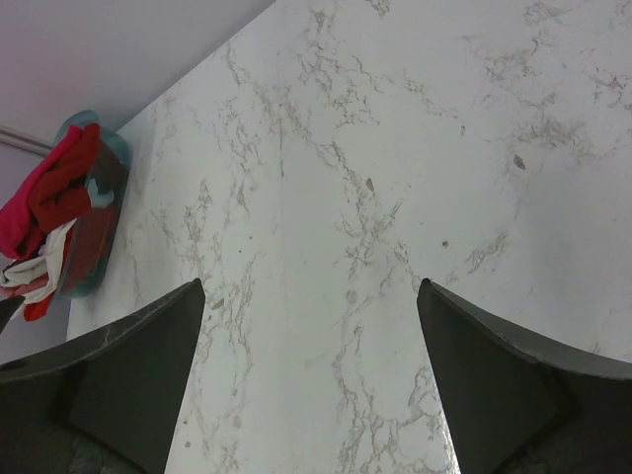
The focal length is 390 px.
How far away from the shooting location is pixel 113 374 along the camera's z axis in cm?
8.4

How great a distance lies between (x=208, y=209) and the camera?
52.3cm

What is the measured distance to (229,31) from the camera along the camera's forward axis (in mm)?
581

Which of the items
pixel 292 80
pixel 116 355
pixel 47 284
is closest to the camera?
pixel 116 355

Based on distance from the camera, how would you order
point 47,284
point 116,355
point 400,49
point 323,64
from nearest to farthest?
point 116,355, point 400,49, point 323,64, point 47,284

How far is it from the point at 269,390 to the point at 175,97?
515 millimetres

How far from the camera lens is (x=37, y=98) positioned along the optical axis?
0.70m

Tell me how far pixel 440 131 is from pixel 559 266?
0.14 m

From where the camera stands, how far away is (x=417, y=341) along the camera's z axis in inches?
11.99

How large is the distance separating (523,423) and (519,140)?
0.860ft

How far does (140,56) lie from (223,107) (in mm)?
194

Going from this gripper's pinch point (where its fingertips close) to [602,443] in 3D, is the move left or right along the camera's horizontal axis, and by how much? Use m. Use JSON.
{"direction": "right", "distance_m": 0.046}

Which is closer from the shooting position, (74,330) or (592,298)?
(592,298)

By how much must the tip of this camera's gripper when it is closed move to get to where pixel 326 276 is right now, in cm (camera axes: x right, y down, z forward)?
(1.4, 1.6, 22.6)

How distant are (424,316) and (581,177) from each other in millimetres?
191

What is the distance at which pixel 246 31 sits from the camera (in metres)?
0.56

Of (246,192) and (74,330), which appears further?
(74,330)

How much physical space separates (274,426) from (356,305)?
15.0 centimetres

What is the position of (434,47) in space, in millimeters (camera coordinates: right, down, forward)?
(110, -174, 351)

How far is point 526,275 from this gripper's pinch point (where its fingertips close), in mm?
189

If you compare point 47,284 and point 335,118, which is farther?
point 47,284

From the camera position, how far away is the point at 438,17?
355 millimetres

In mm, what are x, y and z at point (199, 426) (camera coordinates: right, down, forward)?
(-133, 219, 446)

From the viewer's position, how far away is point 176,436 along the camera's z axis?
18.50 inches

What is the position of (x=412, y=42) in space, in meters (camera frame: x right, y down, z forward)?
(0.094, -0.187, 0.367)

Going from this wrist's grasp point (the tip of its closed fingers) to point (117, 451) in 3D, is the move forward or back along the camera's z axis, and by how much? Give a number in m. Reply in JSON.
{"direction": "back", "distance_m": 0.064}

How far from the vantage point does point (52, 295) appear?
622mm
